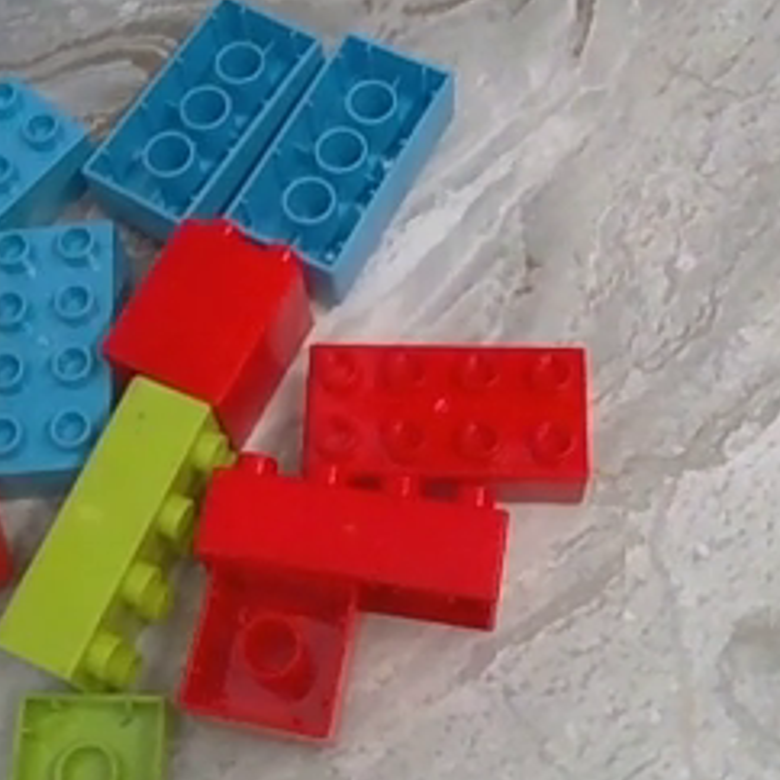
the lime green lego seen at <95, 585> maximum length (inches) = 2.5
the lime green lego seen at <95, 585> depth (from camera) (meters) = 0.261
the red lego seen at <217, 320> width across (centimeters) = 3.9
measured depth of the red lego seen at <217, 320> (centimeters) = 28.6
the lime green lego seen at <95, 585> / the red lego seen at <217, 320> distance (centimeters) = 6.3
